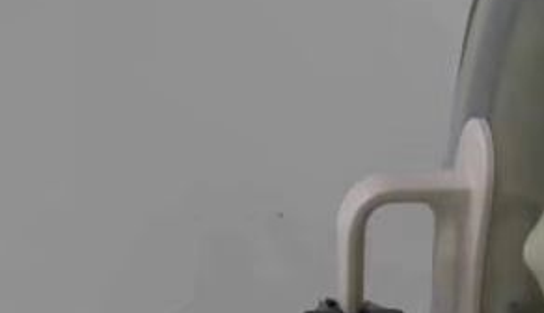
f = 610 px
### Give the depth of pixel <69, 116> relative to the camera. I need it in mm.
507 mm

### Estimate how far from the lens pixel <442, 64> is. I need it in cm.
48.6 cm

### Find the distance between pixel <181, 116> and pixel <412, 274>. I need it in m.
0.234 m

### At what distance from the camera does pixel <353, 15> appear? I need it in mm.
486 mm

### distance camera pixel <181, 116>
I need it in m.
0.503 m

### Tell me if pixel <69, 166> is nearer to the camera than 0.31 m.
no

